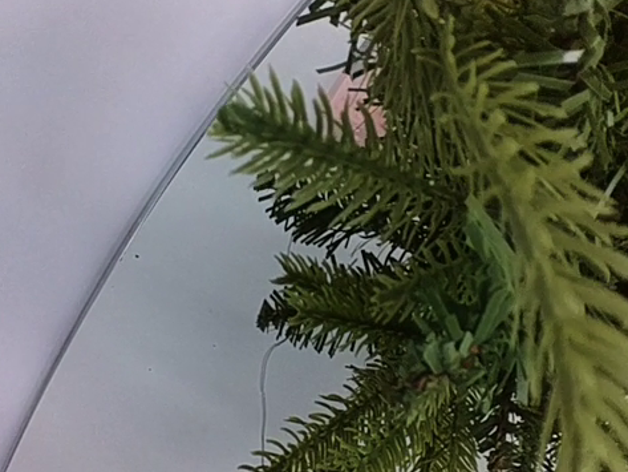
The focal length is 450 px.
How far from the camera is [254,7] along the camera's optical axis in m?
0.610

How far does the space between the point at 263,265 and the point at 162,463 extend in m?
0.236

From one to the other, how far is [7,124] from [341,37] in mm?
462

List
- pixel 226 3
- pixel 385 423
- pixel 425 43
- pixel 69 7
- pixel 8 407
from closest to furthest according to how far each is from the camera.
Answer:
pixel 425 43 < pixel 385 423 < pixel 69 7 < pixel 8 407 < pixel 226 3

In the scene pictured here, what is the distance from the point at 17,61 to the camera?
0.338m

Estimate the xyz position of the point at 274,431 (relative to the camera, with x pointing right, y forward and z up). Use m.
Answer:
(-0.038, 0.400, -0.184)

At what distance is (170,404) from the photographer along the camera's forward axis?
0.430 metres

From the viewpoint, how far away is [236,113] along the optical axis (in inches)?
2.41

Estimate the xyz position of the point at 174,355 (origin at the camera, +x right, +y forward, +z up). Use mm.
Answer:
(-149, 454, -126)

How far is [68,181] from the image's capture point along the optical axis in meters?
0.443

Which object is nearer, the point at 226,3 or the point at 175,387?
the point at 175,387

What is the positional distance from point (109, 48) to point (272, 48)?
27.5 cm

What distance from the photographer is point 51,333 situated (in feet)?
1.572

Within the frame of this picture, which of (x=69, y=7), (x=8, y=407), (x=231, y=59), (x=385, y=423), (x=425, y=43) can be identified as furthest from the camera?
(x=231, y=59)

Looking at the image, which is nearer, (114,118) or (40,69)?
(40,69)

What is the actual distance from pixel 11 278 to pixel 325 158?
473 mm

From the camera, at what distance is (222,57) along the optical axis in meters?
0.597

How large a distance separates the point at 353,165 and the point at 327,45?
0.605 metres

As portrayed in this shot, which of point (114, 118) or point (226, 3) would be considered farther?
point (226, 3)

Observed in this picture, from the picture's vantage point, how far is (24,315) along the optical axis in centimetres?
43.7

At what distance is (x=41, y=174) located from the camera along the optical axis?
1.340ft

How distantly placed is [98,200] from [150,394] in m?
0.231

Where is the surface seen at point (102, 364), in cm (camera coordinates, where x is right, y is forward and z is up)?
(-24.2, 46.4, -14.5)
